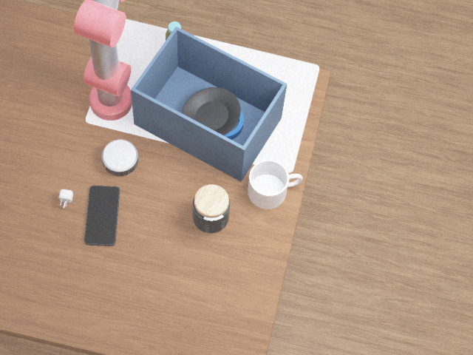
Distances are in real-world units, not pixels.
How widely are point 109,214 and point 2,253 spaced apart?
0.26 meters

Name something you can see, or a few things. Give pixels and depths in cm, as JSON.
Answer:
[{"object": "plug", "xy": [65, 197], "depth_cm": 253.1}, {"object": "jar", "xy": [211, 208], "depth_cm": 245.1}]

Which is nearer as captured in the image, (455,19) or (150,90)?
(150,90)

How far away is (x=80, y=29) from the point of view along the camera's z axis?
7.622 ft

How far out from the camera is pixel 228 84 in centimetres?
265.5

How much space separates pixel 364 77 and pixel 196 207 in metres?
1.16

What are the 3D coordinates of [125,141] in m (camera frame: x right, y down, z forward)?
(-0.264, -0.085, 2.588)

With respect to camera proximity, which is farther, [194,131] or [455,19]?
[455,19]

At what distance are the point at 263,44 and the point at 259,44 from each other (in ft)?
0.04

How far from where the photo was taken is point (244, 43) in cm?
347.1

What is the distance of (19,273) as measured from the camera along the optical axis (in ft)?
8.12

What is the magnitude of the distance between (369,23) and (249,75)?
1069 millimetres

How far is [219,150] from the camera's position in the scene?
251.0 centimetres

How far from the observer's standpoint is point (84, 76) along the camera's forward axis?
8.273ft

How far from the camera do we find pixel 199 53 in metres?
2.60

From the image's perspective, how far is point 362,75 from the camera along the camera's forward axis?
11.281 feet

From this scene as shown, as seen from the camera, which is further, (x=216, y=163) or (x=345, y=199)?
(x=345, y=199)

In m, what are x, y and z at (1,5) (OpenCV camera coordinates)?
(-0.598, -0.438, 2.777)
